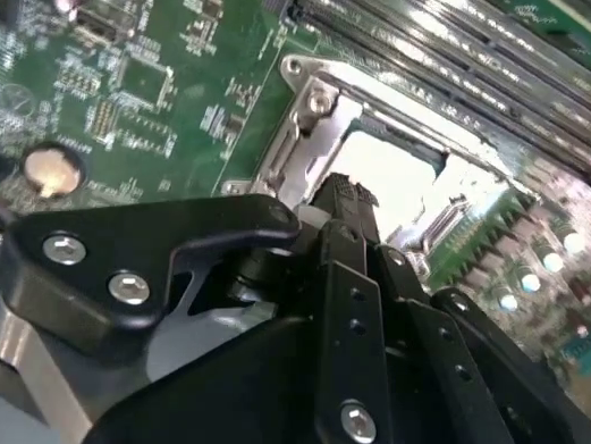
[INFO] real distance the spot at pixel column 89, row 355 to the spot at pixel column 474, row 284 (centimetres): 18.1
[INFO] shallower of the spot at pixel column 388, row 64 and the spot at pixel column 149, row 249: spot at pixel column 149, row 249
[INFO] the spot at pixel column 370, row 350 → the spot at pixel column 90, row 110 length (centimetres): 14.3
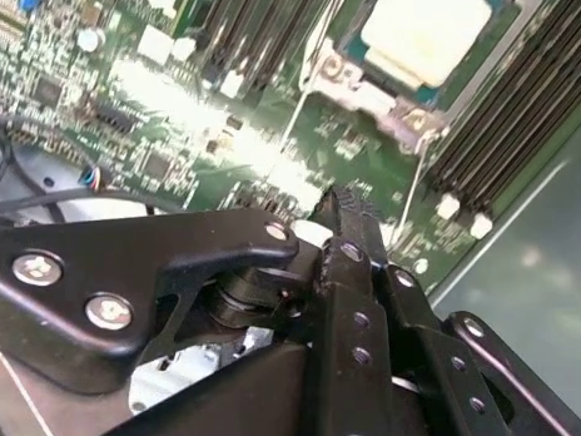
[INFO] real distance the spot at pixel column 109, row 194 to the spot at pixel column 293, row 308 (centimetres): 16.7
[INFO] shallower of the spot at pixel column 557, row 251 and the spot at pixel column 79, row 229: spot at pixel column 79, row 229
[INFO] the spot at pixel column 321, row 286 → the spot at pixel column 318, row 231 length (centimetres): 3.6
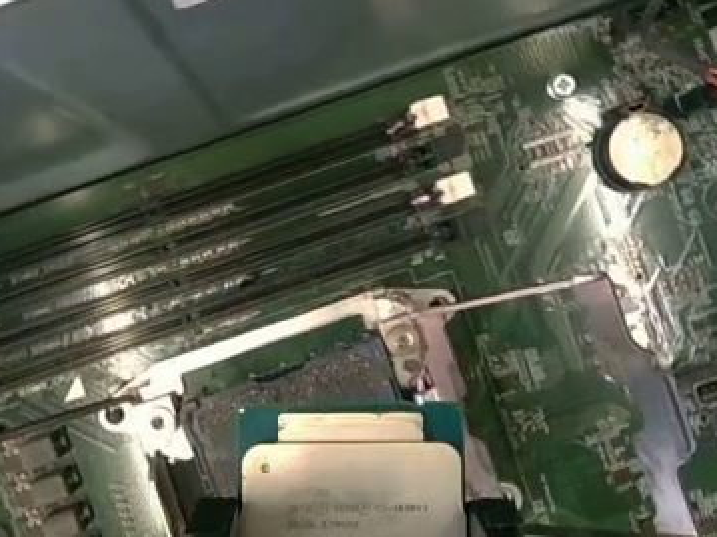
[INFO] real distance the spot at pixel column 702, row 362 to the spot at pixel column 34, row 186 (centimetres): 18.7
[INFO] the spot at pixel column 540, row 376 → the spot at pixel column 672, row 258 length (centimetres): 4.9
